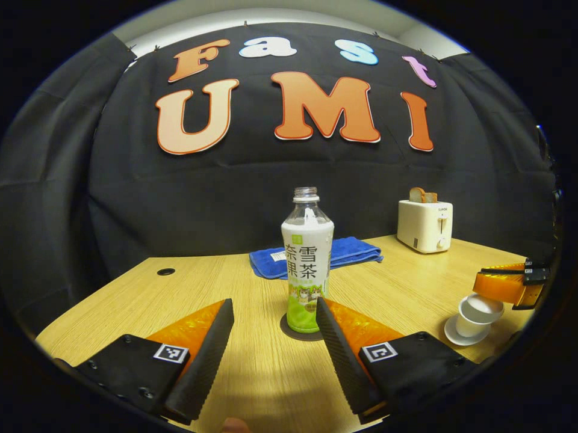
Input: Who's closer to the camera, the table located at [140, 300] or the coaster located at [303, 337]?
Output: the coaster
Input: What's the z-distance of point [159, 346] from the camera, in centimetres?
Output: 5.9cm
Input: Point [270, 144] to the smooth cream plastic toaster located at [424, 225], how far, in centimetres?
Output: 56.8cm
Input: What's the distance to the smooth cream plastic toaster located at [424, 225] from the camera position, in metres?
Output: 0.489m
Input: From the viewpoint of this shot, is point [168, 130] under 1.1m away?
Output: yep
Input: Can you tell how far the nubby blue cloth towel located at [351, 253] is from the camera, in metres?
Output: 0.499m
